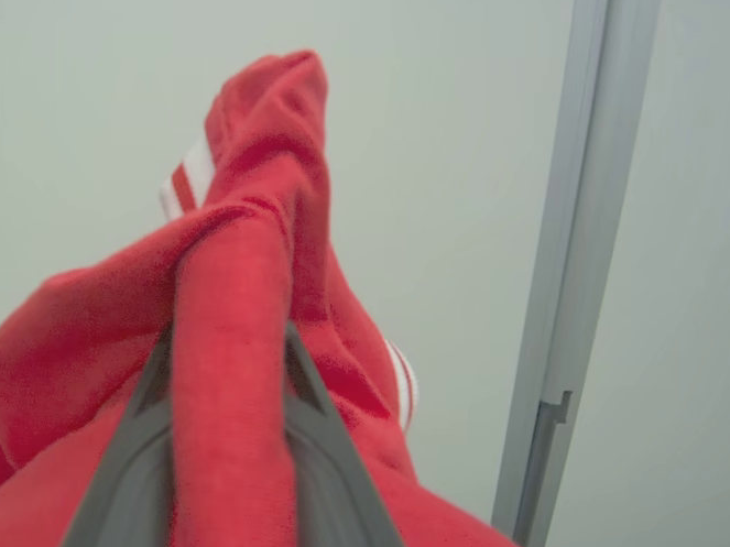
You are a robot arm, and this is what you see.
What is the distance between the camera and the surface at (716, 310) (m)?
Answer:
roughly 0.560 m
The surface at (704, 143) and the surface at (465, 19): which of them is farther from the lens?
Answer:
the surface at (704, 143)
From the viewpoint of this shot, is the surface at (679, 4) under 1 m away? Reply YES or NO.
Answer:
YES
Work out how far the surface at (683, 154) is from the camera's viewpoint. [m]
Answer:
roughly 0.516 m
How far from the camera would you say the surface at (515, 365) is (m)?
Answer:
roughly 0.530 m
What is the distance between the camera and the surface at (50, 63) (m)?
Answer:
roughly 0.380 m
